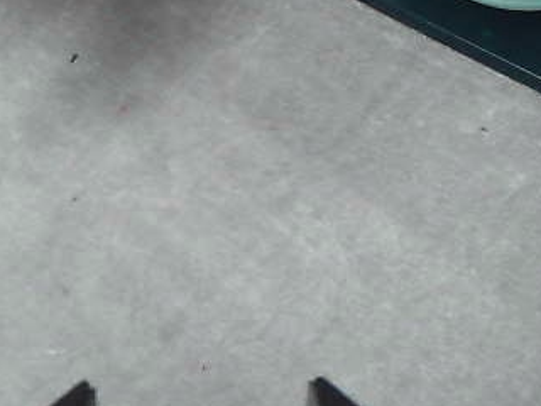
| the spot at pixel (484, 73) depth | 13 inches |
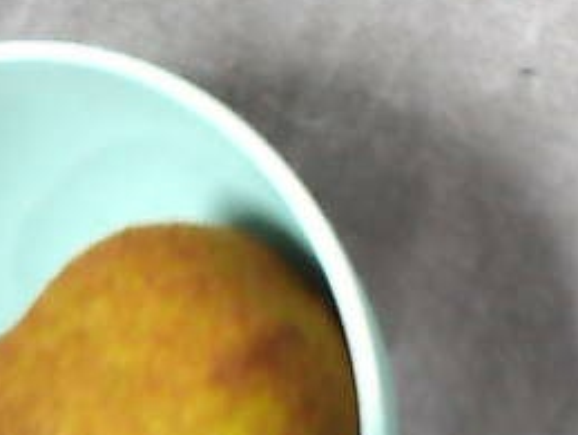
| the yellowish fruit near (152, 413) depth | 6 inches |
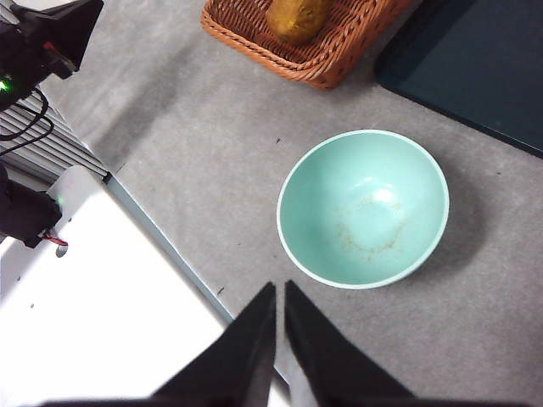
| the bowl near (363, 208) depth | 13 inches |
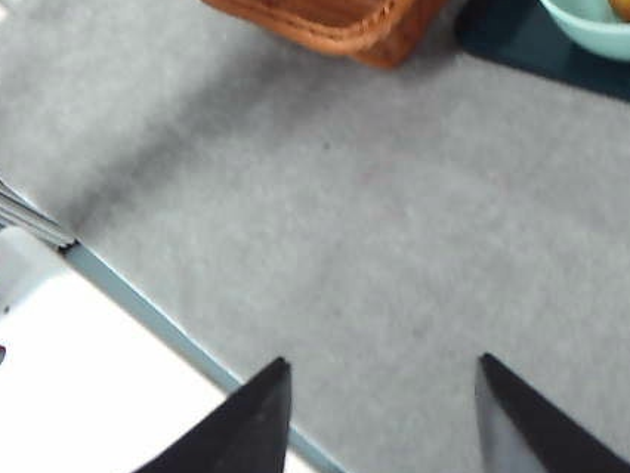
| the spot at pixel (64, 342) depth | 19 inches |
